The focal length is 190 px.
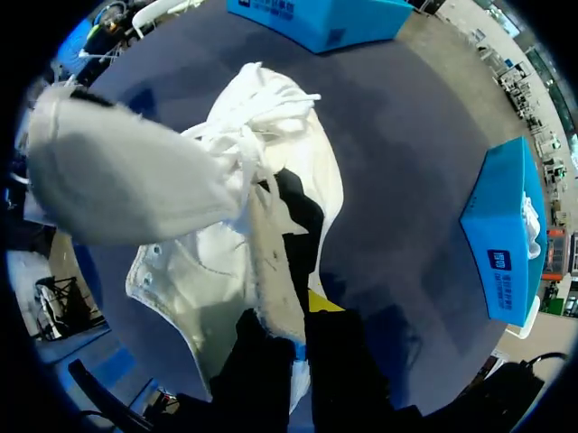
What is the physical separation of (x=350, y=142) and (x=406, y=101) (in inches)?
6.99

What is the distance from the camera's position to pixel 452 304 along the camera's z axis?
0.258 meters

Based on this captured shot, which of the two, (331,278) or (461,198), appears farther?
(461,198)

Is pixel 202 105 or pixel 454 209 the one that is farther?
pixel 454 209

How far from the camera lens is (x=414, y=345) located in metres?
0.243

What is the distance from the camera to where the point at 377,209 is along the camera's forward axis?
0.245 meters

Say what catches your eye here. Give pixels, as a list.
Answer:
- tongue (118, 171)

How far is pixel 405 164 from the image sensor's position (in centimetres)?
25.6

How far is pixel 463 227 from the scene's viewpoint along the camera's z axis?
0.262m

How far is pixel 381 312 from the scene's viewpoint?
0.782 feet

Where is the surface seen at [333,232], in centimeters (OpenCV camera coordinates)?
(4.0, 1.3, 23.6)

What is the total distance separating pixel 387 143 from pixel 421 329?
1.053ft

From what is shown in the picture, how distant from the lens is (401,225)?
24.9 cm

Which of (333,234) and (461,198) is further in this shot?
(461,198)

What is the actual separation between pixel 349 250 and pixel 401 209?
10.2cm

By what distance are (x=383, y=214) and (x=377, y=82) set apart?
0.826 feet

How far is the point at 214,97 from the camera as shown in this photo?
0.745 ft

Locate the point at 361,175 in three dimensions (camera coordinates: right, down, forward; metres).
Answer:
(0.082, -0.063, 0.246)
